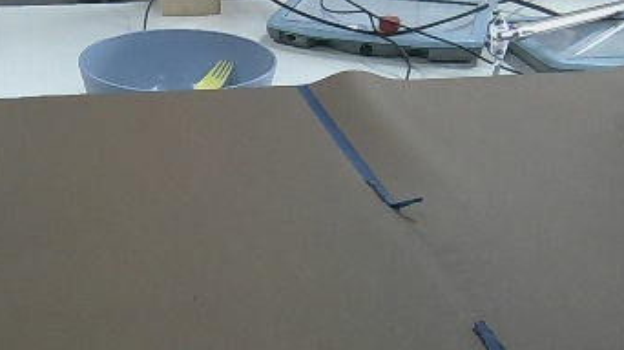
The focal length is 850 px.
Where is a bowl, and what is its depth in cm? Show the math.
Position in the image: (166, 59)
Opposite edges: (79, 63), (274, 56)
Apparent span = √((274 - 79)² + (63 - 56)²) = 195 px
True span ≈ 19.7 cm
Depth = focal length · true span / apparent span = 850 · 19.7 / 195 = 85.9 cm
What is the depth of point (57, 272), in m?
0.487
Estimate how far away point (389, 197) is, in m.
0.571
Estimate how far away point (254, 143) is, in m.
0.648
